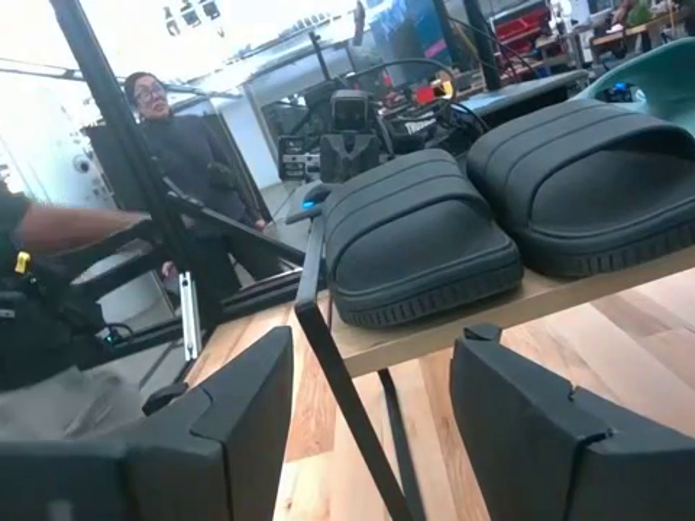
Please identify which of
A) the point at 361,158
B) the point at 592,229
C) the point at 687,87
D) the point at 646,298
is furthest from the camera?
the point at 361,158

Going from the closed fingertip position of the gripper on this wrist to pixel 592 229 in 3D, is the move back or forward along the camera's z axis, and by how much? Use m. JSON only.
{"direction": "forward", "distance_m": 0.105}

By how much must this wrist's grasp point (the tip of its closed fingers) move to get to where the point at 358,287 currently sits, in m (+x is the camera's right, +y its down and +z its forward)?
(0.000, -0.007, 0.122)

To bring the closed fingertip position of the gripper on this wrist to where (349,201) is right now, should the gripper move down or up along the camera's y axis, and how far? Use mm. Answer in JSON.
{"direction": "up", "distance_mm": 55}

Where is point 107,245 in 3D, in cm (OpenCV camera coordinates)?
(-42.2, -2.7, 80.9)

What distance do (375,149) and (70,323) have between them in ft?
2.04

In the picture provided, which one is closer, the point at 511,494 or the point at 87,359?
the point at 511,494

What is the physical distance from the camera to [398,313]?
0.22m

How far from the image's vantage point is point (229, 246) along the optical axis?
0.80 m

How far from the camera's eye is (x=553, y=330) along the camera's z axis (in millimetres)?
444

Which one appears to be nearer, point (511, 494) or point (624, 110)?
point (511, 494)

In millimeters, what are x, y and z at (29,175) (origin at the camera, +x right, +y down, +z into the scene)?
(-2439, -651, 3486)

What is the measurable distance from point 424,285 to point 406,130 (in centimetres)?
43.3

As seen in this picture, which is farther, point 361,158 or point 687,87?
point 361,158

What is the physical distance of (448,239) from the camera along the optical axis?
222 mm

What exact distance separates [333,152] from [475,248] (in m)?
0.39

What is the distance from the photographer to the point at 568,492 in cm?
6.3

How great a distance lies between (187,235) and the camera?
762mm

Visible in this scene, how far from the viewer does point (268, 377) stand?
0.254 ft

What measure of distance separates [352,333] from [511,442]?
159 millimetres

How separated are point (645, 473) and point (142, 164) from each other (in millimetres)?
767

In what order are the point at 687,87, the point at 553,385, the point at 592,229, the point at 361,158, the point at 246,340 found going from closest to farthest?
the point at 553,385 → the point at 592,229 → the point at 687,87 → the point at 361,158 → the point at 246,340

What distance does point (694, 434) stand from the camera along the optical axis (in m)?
0.29

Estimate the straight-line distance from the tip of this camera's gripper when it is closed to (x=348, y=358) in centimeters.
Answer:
11.5

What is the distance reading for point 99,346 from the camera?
83.3 cm

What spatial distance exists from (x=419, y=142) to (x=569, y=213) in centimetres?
40.1

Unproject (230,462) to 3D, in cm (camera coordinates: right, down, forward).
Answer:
(-1.5, 2.6, 6.0)
